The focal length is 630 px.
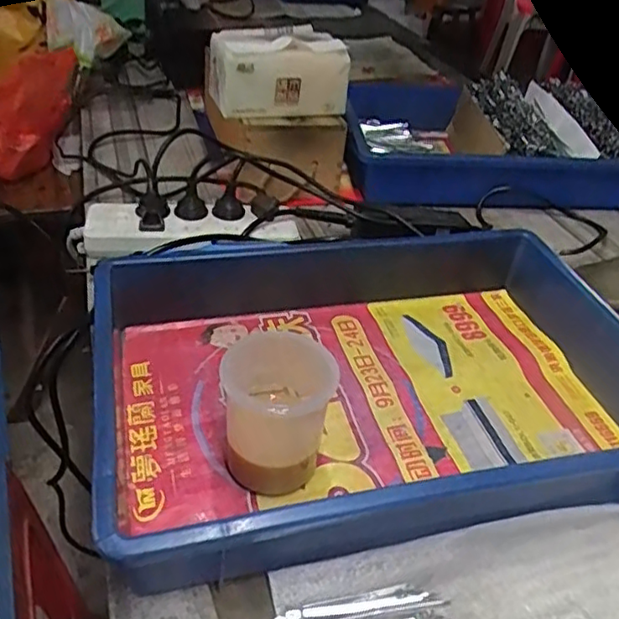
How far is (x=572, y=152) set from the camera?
807mm

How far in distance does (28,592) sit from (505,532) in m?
0.446

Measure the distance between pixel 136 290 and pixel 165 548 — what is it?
255 millimetres

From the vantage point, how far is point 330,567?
15.60 inches

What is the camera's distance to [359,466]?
46.3cm

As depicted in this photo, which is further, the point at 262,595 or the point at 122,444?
the point at 122,444

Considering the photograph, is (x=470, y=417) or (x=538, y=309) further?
(x=538, y=309)

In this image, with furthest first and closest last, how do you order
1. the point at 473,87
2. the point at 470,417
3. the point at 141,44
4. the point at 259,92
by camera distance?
1. the point at 141,44
2. the point at 473,87
3. the point at 259,92
4. the point at 470,417

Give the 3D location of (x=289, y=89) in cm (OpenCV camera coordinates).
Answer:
(-2.2, -24.3, 69.0)

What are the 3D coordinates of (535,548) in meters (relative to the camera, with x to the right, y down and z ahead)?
(0.154, 0.163, 0.426)

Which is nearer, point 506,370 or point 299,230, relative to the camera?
point 506,370

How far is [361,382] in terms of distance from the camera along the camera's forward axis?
529 mm

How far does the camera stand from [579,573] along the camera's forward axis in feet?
1.369

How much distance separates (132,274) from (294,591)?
284 mm

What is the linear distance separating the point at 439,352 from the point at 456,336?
0.113 ft

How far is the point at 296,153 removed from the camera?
729 mm

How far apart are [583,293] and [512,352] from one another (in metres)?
0.080

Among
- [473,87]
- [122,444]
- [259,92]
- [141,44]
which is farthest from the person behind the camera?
[141,44]

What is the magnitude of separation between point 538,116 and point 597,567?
567 mm

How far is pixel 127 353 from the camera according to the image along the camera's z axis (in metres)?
0.533

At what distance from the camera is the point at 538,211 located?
0.789 metres

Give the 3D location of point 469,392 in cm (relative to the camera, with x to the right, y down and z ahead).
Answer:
(13.6, 7.1, 53.1)

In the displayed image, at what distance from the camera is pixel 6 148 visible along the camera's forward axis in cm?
82.8
